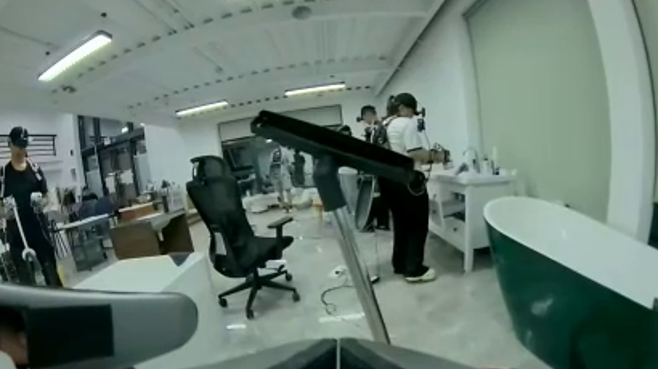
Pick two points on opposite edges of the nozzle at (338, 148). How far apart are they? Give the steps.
Actual size: about 26.7 cm
Endpoints: (254, 118), (411, 174)
Size in the image = sqrt((411 - 254)^2 + (174 - 118)^2) = 167 px
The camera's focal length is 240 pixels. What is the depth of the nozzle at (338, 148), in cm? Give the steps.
Depth = focal length * actual size / size in the image = 240 * 26.7 / 167 = 38.4 cm
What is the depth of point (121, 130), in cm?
421.0
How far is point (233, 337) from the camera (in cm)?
139.2
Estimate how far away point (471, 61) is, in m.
2.20
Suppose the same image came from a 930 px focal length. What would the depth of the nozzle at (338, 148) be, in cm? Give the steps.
Depth = focal length * actual size / size in the image = 930 * 26.7 / 167 = 148.7 cm
